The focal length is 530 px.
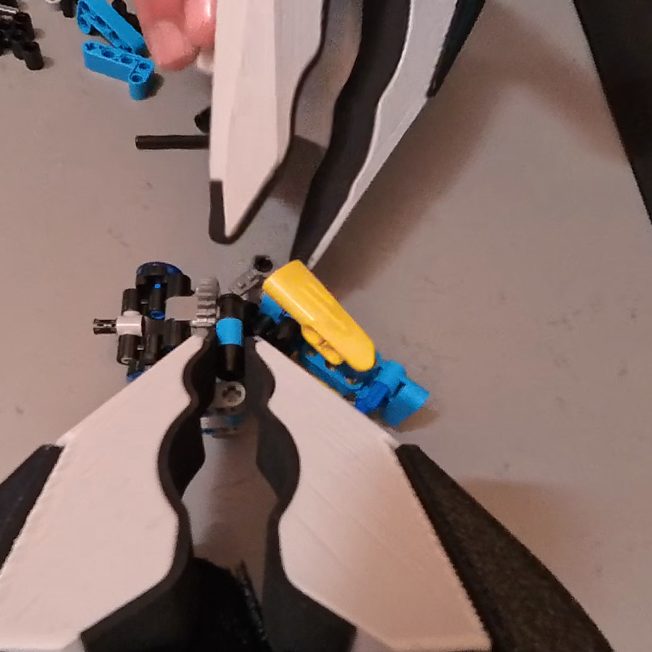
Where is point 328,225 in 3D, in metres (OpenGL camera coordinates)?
(-0.001, 0.029, -0.167)

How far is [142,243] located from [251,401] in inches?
3.81

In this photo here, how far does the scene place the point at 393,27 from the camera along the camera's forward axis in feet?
0.550

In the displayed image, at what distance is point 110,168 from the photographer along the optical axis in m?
0.207

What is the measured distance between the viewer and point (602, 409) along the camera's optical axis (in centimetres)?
21.1

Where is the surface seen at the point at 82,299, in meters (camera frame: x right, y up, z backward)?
(-0.086, 0.009, -0.177)

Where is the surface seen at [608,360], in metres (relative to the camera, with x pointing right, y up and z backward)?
(0.104, -0.015, -0.223)

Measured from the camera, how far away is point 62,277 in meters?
0.179

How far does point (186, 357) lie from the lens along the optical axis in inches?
4.61

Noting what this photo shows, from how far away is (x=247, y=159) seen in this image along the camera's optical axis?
13.8cm

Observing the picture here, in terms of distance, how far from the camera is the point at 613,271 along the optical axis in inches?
9.73

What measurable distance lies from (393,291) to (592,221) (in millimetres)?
102

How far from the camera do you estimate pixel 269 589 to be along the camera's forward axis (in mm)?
72

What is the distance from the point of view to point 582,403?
0.211 meters
